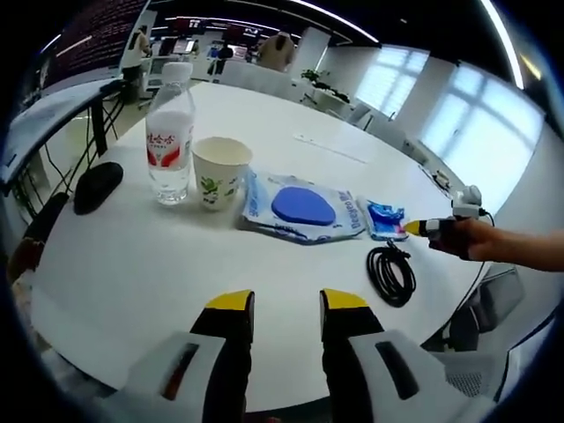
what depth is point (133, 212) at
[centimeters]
Approx. 18.1 centimeters.
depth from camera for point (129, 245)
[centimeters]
Approx. 15.4 centimeters.
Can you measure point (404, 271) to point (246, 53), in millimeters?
Approx. 3715 millimeters.
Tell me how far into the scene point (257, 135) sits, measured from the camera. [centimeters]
Approx. 45.3 centimeters.
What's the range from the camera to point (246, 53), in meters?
Approx. 2.379 meters.
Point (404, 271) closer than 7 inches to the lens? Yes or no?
No.
